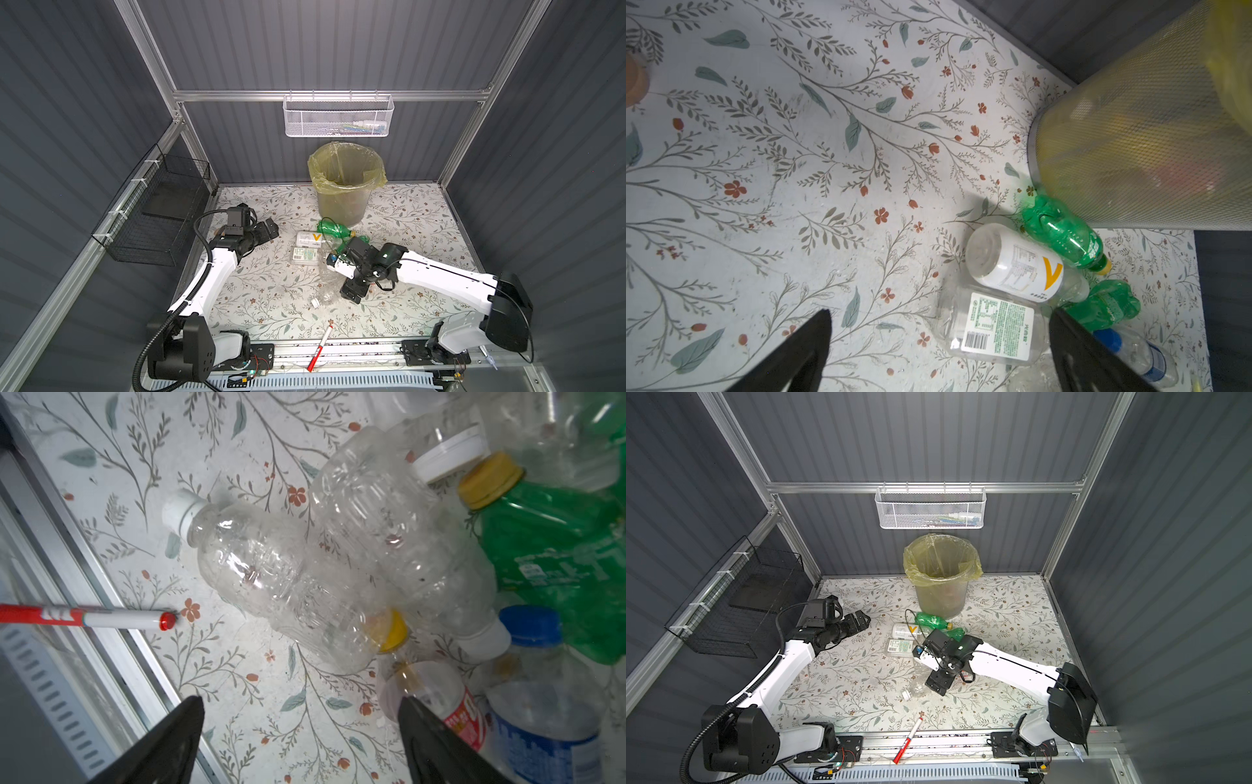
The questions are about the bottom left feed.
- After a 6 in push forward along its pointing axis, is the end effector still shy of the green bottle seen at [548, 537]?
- No
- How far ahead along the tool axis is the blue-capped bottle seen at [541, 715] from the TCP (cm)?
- That'd be 2.9 cm.
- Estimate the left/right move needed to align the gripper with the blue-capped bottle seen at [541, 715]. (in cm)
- Roughly 16.0 cm to the right for the blue-capped bottle seen at [541, 715].
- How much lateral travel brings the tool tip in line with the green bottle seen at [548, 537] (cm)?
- About 14.9 cm to the right.
